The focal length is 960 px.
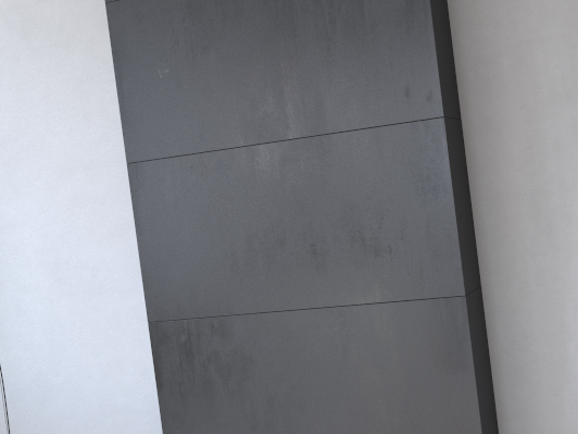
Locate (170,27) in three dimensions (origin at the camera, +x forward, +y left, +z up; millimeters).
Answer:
(4341, 526, 839)

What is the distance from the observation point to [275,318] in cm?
423

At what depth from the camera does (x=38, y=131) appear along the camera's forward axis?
5.03 m

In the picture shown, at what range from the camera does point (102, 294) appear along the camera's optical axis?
4.95 meters

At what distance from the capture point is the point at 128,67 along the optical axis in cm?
443

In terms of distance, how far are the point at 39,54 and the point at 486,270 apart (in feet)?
8.24

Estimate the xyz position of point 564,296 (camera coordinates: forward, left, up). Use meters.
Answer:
(4.05, -1.18, -0.34)

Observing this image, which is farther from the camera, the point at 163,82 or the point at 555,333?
the point at 163,82

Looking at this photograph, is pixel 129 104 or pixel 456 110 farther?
pixel 129 104

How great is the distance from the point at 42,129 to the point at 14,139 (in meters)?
0.18

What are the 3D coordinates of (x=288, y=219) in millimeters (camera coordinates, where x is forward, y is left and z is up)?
(4180, 1, -10)

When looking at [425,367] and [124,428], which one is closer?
[425,367]

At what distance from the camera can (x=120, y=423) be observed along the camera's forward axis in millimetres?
4963

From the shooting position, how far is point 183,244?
439 cm

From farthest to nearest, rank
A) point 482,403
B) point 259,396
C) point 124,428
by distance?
point 124,428
point 259,396
point 482,403

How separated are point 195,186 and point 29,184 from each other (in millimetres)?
1171

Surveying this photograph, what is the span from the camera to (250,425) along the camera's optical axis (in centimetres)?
432

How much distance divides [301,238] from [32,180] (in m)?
1.67

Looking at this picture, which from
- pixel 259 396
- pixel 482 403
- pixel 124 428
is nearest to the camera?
pixel 482 403

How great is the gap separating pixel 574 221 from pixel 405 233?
2.38 ft

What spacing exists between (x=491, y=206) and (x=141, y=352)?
1.92m

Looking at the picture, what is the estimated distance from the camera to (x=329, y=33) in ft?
13.3

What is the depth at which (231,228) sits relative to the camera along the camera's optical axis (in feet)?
14.1
